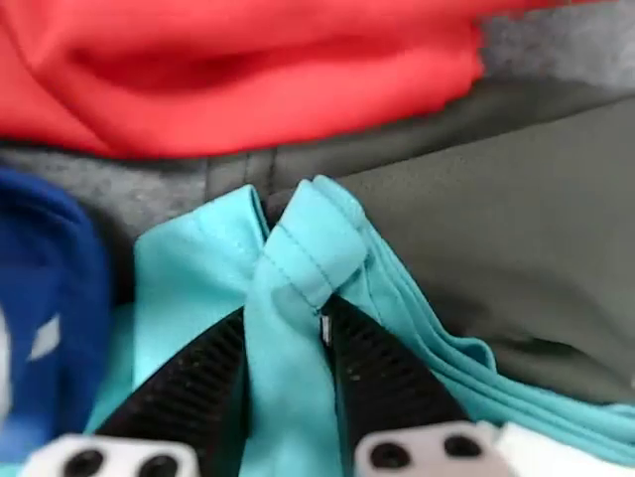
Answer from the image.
please estimate depth for the spot at (214, 324)
Tell me briefly.
The camera is 11.0 centimeters from the spot at (214, 324).
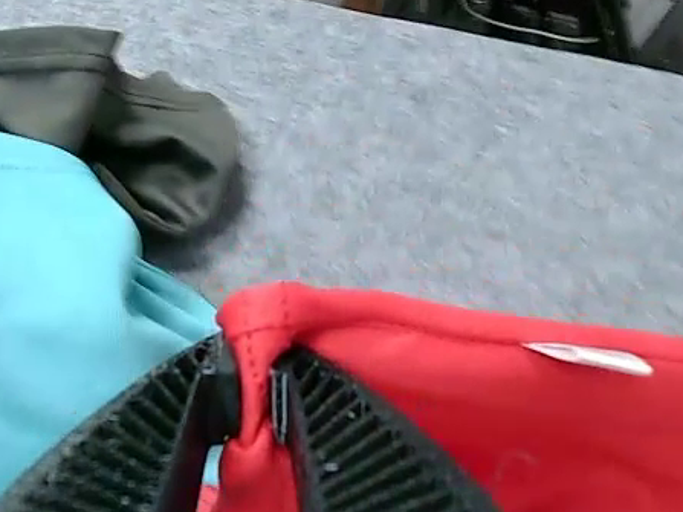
please estimate depth for the spot at (257, 210)
Tell me briefly.
The camera is 34.2 centimeters from the spot at (257, 210).
